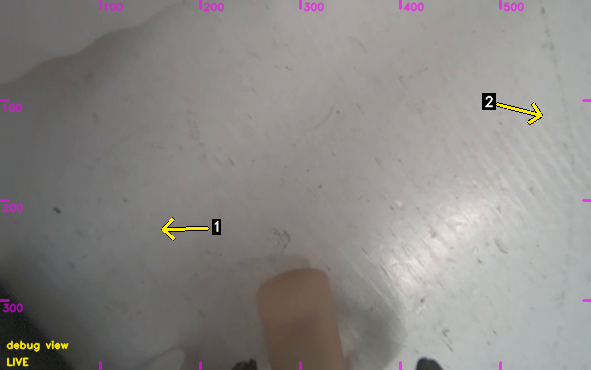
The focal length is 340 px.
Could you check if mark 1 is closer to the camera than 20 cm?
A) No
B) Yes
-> B) Yes
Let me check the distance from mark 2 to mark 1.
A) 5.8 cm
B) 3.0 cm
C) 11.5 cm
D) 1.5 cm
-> C) 11.5 cm
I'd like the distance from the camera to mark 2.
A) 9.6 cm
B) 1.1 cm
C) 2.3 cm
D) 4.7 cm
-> A) 9.6 cm
